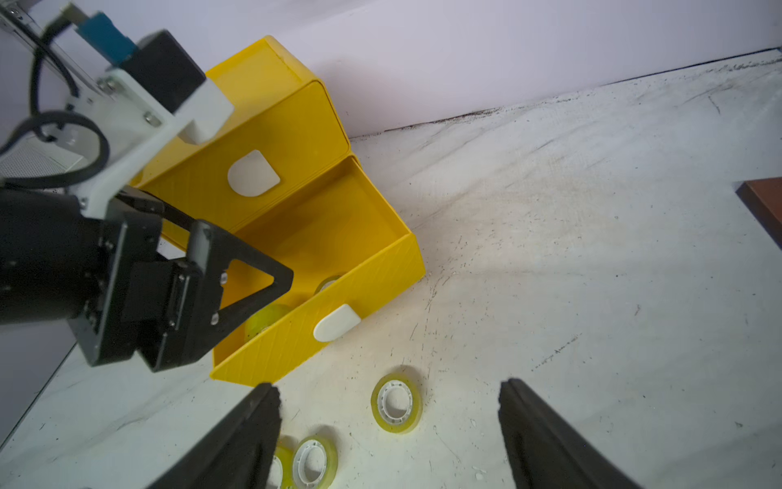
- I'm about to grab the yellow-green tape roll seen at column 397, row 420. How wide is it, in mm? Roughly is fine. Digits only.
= 49
